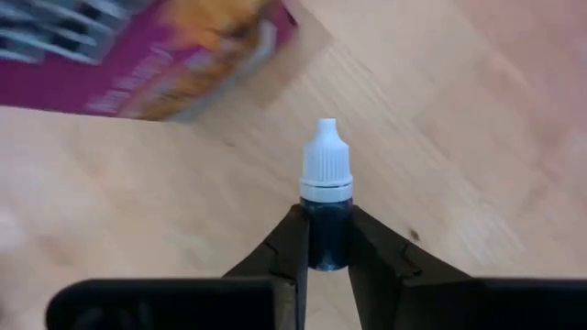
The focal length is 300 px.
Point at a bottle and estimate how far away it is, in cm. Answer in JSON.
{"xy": [326, 178], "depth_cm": 9.4}
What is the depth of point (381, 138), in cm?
13.9
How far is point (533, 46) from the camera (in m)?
0.127
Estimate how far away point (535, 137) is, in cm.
13.0
